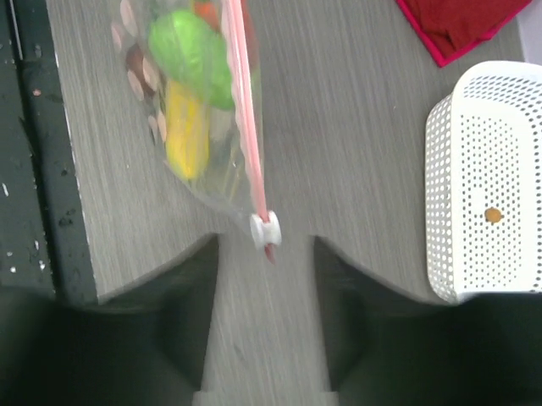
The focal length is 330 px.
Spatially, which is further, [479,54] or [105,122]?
[479,54]

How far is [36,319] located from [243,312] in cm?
40.3

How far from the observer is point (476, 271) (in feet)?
1.65

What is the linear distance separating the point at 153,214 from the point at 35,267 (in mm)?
139

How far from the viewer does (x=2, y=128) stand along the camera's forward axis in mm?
365

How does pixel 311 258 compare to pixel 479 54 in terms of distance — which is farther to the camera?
pixel 479 54

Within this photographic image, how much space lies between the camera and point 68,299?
1.242ft

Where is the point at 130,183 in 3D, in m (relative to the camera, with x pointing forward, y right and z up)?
(0.396, -0.170, 0.023)

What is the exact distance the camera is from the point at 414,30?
49.7 centimetres

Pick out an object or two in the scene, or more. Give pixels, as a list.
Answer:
- bag (191, 110)
- white slider (266, 230)

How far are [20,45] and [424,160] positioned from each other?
0.54m

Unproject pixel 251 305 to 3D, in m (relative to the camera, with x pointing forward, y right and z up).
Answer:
(0.424, -0.027, -0.132)

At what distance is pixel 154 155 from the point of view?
404mm

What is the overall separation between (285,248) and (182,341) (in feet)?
1.16

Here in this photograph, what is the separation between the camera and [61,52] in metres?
0.38

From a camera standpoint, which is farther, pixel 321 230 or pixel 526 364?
pixel 321 230

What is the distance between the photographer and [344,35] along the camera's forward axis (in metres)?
0.47

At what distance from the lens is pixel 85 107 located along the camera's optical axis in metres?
0.39
